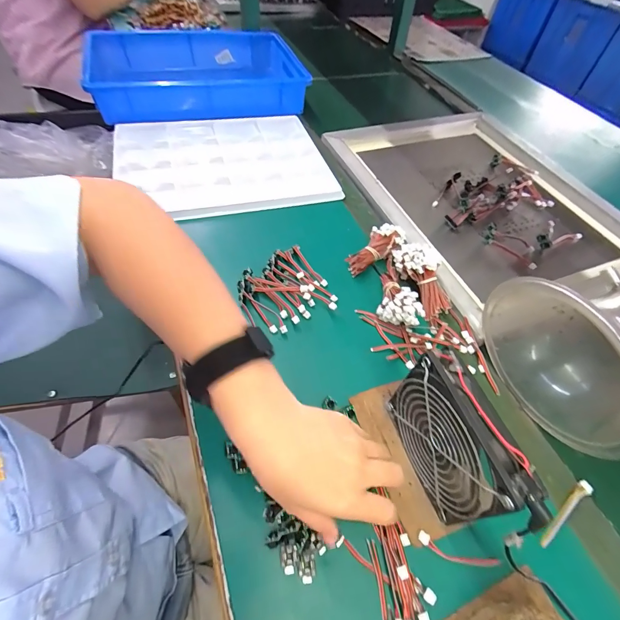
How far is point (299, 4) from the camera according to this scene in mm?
1283

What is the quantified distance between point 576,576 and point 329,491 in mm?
259

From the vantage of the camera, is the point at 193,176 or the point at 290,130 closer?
the point at 193,176

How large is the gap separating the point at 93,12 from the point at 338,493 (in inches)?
53.99

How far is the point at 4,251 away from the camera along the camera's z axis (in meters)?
0.192

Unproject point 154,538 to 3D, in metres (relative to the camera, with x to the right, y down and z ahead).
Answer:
(-0.169, 0.249, 0.372)

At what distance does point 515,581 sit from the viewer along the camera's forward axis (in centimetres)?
28.8

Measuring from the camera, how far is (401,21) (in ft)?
3.241

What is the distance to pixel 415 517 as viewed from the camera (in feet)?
1.020

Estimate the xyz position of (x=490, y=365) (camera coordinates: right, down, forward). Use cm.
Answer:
(22.1, 6.8, 41.4)

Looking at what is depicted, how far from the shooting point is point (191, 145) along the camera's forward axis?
0.643 m

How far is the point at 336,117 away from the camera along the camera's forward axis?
0.779 metres

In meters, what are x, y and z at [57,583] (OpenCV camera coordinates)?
(-0.164, 0.178, 0.223)

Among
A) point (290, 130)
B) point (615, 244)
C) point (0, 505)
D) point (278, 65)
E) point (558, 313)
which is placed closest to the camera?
point (0, 505)

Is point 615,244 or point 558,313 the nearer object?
point 558,313

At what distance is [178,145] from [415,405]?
24.34 inches

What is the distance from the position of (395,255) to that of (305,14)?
4.585 feet

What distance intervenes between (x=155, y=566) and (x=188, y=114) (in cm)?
73.0

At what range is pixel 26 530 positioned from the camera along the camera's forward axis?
20.8 centimetres

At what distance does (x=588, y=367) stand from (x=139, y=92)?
0.790 meters

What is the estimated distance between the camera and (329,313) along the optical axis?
0.439 meters

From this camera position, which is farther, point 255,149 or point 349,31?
point 349,31

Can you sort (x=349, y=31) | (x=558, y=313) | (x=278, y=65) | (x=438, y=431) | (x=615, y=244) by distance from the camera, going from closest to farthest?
1. (x=438, y=431)
2. (x=558, y=313)
3. (x=615, y=244)
4. (x=278, y=65)
5. (x=349, y=31)
